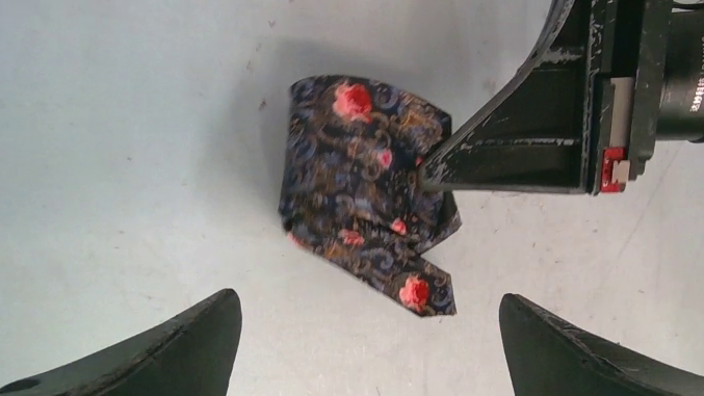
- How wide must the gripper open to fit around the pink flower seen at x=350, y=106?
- 17 mm.
